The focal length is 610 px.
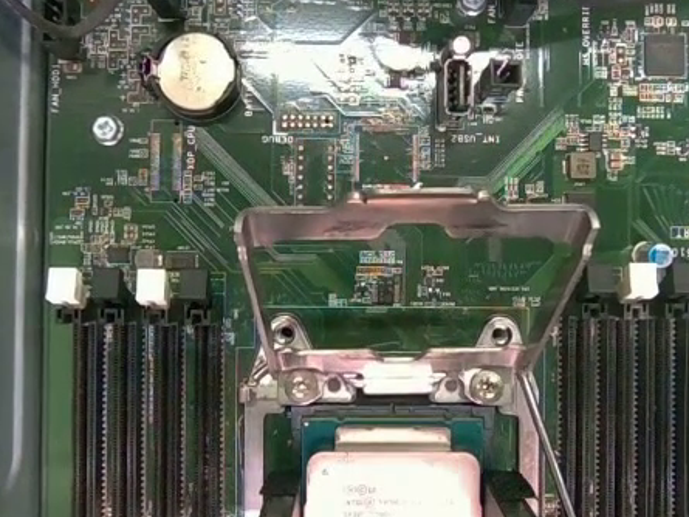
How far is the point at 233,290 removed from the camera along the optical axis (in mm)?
162

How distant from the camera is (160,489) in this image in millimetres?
159

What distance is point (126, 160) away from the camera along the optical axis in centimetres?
16.3

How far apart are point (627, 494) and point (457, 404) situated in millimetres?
51

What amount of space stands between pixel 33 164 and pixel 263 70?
6.5 centimetres

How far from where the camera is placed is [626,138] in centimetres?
16.2

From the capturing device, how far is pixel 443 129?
0.162m

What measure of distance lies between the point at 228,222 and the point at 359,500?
0.256ft

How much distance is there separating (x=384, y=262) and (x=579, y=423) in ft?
0.218

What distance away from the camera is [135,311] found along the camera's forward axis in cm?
15.4

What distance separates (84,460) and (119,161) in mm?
78

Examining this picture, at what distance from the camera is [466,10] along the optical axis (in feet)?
0.532

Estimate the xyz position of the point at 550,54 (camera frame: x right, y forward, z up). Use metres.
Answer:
(0.055, 0.163, 0.055)

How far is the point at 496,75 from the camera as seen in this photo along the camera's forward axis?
0.155 m

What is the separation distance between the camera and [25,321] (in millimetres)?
156

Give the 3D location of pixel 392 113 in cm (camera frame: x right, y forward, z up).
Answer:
(1.3, 16.3, 3.8)

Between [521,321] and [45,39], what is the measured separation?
143 millimetres

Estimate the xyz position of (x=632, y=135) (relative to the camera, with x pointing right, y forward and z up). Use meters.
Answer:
(0.078, 0.162, 0.033)
